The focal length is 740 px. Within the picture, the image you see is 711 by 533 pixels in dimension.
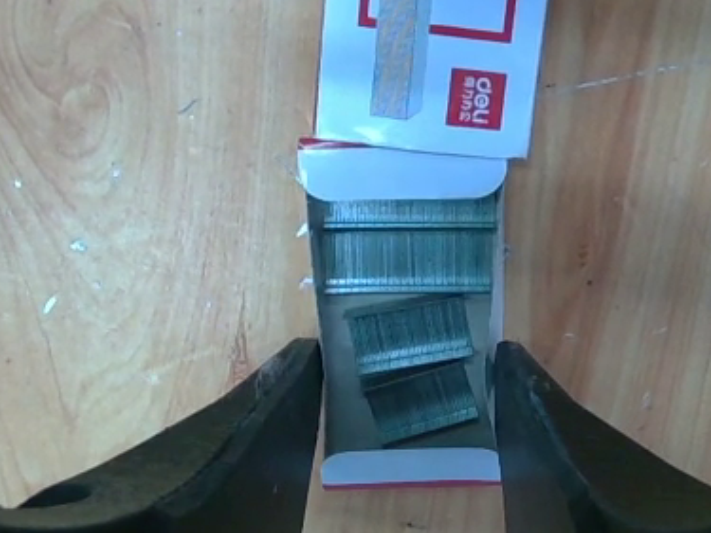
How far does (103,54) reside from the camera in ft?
0.47

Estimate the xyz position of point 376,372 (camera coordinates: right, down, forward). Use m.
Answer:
(0.004, 0.021, 0.147)

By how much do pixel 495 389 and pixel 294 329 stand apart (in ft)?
0.14

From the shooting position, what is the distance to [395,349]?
14.6cm

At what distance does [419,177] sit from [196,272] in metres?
0.05

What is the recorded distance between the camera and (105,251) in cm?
15.4

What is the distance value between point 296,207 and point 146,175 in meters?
0.03

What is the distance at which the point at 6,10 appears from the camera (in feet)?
0.47

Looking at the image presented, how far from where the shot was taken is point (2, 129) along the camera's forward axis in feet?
0.49

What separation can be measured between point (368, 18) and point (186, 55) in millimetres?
38

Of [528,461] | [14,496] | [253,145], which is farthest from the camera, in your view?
[14,496]

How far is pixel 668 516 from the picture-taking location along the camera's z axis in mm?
63

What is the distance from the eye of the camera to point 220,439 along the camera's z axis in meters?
0.10

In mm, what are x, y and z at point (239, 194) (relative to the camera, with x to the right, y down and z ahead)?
(-22, -14, 149)

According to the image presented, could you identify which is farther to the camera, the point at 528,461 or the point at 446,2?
the point at 446,2

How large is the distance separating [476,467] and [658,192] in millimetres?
66

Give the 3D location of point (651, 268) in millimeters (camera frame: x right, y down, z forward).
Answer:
(60, 0, 145)

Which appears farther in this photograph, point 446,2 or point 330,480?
point 330,480

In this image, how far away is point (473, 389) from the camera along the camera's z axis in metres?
0.15

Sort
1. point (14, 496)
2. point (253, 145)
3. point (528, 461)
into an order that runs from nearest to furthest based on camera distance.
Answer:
point (528, 461), point (253, 145), point (14, 496)

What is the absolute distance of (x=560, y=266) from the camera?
147 mm

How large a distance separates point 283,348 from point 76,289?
4.5 cm

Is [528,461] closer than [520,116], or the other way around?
[528,461]
